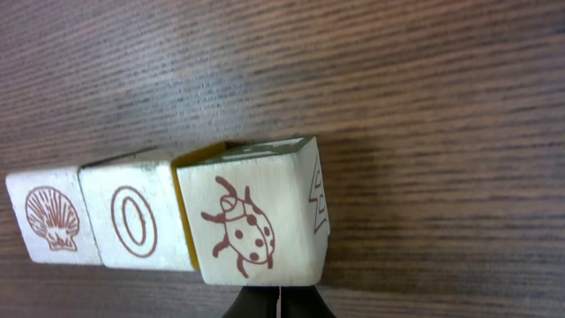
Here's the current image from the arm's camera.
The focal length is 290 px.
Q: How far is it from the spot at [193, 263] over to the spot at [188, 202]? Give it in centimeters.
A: Somewhere around 1.6 centimeters.
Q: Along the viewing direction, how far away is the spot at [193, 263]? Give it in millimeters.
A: I'd estimate 71 millimeters.
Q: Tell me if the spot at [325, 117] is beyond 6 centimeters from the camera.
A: yes
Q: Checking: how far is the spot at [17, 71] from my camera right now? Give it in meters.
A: Maybe 0.113 meters.
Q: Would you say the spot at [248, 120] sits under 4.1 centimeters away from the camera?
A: no
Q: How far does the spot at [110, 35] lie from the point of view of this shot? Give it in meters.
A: 0.098 meters, roughly.
